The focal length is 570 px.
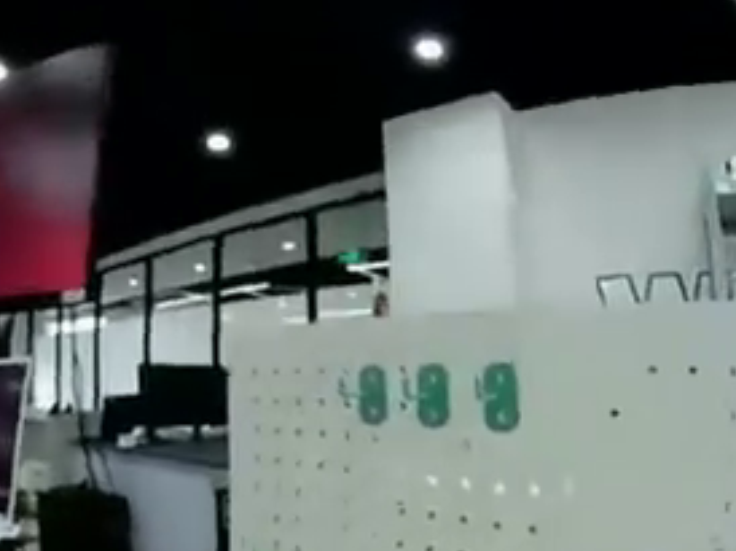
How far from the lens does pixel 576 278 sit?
273.6 cm

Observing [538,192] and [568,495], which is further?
[538,192]

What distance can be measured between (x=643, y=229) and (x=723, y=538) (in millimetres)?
2605

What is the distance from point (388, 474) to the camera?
404 mm

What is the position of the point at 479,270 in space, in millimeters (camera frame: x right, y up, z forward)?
(540, 38, 2727)

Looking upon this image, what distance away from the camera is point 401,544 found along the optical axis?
0.389 metres

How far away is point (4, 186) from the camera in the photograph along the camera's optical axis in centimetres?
62.5

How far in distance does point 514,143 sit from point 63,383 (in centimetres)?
509.0

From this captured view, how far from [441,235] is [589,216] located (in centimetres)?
77.5

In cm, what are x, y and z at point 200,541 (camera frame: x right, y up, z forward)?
(-68.3, -109.8, 209.6)

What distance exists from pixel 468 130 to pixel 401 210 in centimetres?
57.1

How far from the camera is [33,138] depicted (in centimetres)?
63.3

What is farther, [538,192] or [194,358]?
[194,358]

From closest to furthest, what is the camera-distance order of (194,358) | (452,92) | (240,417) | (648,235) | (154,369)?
(240,417) < (648,235) < (154,369) < (452,92) < (194,358)

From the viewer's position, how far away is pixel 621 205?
8.705ft

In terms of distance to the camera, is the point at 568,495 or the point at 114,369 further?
the point at 114,369

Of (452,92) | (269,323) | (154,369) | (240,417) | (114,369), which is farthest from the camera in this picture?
(114,369)

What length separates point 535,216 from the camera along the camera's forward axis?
2.912 m

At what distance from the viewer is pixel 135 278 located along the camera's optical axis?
5458 mm

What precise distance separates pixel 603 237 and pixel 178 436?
244.9 centimetres

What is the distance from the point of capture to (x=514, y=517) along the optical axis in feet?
1.126

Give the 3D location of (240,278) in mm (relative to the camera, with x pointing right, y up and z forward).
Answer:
(-1063, -13, 4702)

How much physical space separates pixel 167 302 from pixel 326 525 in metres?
5.073
